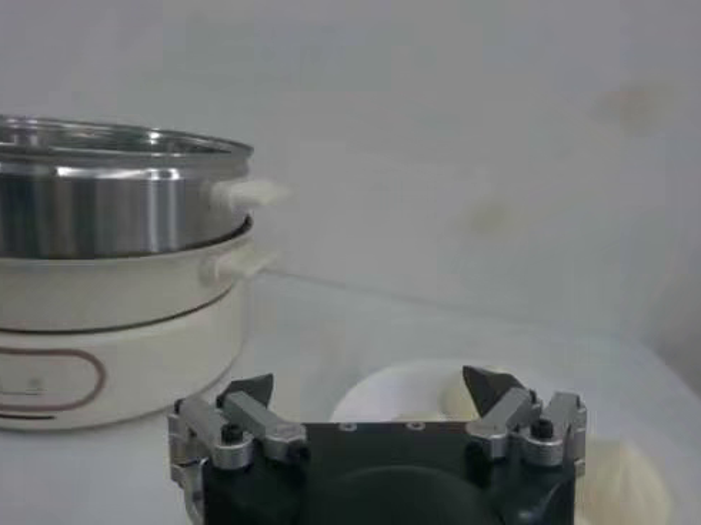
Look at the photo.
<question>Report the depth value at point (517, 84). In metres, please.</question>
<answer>0.601 metres</answer>
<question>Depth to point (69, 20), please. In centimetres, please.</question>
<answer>74.7 centimetres</answer>
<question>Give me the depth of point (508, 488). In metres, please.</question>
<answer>0.134 metres</answer>
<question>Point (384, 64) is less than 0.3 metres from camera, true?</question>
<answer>no</answer>
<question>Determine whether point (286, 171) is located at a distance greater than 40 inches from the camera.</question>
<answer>no</answer>
